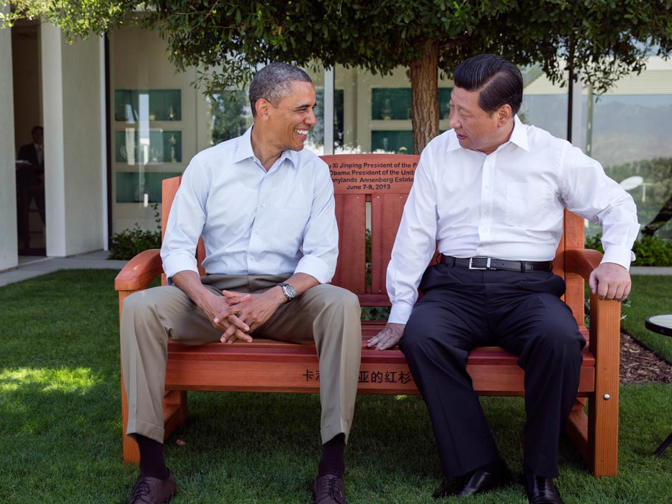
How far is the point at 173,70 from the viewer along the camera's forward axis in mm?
9955

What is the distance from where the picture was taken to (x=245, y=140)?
298 cm

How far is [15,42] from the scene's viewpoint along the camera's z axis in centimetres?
1144

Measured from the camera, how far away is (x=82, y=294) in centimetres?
641

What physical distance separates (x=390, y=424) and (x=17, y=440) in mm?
1641

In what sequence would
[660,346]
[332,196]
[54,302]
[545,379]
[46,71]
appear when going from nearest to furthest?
1. [545,379]
2. [332,196]
3. [660,346]
4. [54,302]
5. [46,71]

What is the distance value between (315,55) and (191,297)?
242 centimetres

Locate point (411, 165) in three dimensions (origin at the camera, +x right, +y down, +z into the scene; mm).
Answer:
(358, -408, 3351)

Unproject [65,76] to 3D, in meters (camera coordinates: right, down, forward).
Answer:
(-3.33, -2.16, 8.74)

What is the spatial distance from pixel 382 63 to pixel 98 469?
10.0ft

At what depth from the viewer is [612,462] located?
2.63 m

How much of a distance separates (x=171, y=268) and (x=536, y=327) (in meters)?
1.39

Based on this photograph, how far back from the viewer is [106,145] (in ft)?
32.7

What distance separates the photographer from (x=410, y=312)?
9.29 ft

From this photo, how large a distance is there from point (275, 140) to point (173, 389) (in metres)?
1.07

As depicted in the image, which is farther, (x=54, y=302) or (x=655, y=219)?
(x=655, y=219)

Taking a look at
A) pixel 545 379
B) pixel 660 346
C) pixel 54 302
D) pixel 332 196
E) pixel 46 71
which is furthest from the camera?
pixel 46 71

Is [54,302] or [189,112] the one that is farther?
[189,112]

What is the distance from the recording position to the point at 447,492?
2520 mm

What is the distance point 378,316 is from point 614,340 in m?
2.39

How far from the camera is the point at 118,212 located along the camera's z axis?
1008cm

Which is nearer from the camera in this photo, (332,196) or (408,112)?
(332,196)

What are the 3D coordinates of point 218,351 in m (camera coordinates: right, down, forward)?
(-0.43, 0.37, 2.62)
